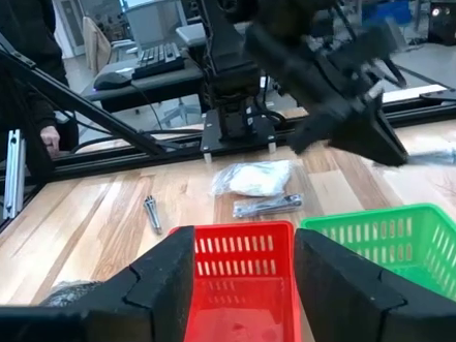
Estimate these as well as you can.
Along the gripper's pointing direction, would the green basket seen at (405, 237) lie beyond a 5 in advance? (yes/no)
Yes
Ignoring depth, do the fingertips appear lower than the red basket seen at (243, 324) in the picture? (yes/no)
No
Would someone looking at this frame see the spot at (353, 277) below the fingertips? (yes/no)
Yes
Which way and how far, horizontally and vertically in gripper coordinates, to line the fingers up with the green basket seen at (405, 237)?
15.6 cm right / 9.0 cm down
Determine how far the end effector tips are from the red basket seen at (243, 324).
20.0 cm
